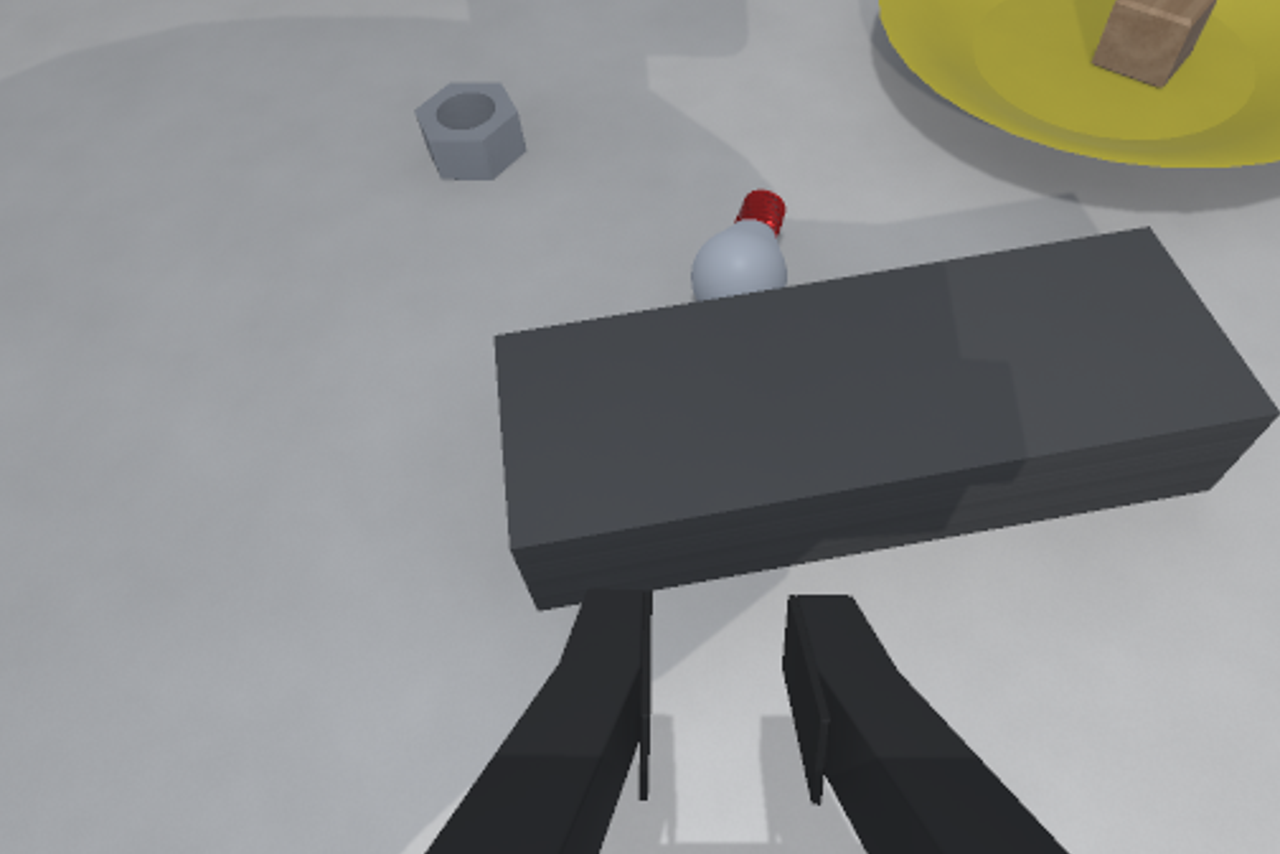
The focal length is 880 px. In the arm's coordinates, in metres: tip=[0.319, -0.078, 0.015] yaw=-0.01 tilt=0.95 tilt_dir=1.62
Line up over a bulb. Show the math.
Bulb: at (742, 252)
Where the gripper would land if it went straight down: (719, 777)
Error right in the picture ≈ 0.010 m
Error up in the picture ≈ 0.130 m
Picture right, in the arm's axes = (cos(yaw), sin(yaw)) = (cos(-0.01), sin(-0.01)) = (1.000, -0.010)
Picture up, in the arm's axes = (-sin(yaw), cos(yaw)) = (0.010, 1.000)
Move = error right · picture right + error up · picture up = 0.010 · (1.000, -0.010) + 0.130 · (0.010, 1.000) = (0.011, 0.130) m
Target = tip + move = (0.319, -0.078) + (0.011, 0.130) = (0.330, 0.052) m
Length of the move = √(0.011² + 0.130²) = 0.130 m
Lined up before moving (within 0.02 m)? 0.130 ≥ 0.02, so no
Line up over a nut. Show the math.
Nut: at (476, 146)
Where the gripper would land if it went straight down: (719, 777)
Error right in the picture ≈ -0.077 m
Error up in the picture ≈ 0.196 m
Picture right, in the arm's axes = (cos(yaw), sin(yaw)) = (cos(-0.01), sin(-0.01)) = (1.000, -0.010)
Picture up, in the arm's axes = (-sin(yaw), cos(yaw)) = (0.010, 1.000)
Move = error right · picture right + error up · picture up = -0.077 · (1.000, -0.010) + 0.196 · (0.010, 1.000) = (-0.075, 0.197) m
Target = tip + move = (0.319, -0.078) + (-0.075, 0.197) = (0.244, 0.119) m
Length of the move = √((-0.075)² + 0.197²) = 0.211 m
Lined up before moving (within 0.02 m)? 0.211 ≥ 0.02, so no
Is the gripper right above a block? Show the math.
Block: at (864, 415)
Where the gripper would land if it went straight down: (719, 777)
Error right in the picture ≈ 0.035 m
Error up in the picture ≈ 0.070 m
Picture right, in the arm's axes = (cos(yaw), sin(yaw)) = (cos(-0.01), sin(-0.01)) = (1.000, -0.010)
Picture up, in the arm's axes = (-sin(yaw), cos(yaw)) = (0.010, 1.000)
Move = error right · picture right + error up · picture up = 0.035 · (1.000, -0.010) + 0.070 · (0.010, 1.000) = (0.036, 0.070) m
Target = tip + move = (0.319, -0.078) + (0.036, 0.070) = (0.355, -0.008) m
Length of the move = √(0.036² + 0.070²) = 0.079 m
Lined up (within 0.02 m)? 0.079 ≥ 0.02, so no
